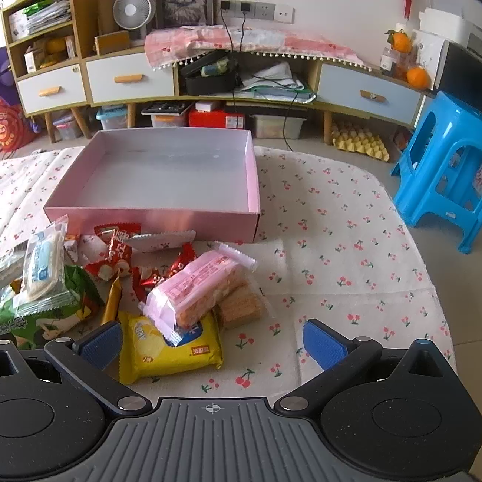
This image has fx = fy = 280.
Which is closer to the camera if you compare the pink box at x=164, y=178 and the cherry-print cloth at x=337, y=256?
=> cherry-print cloth
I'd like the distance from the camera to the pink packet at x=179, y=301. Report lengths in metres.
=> 0.210
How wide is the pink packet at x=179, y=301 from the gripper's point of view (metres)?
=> 0.040
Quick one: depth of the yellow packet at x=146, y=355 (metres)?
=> 0.212
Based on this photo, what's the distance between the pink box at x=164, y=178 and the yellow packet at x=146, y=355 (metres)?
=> 0.263
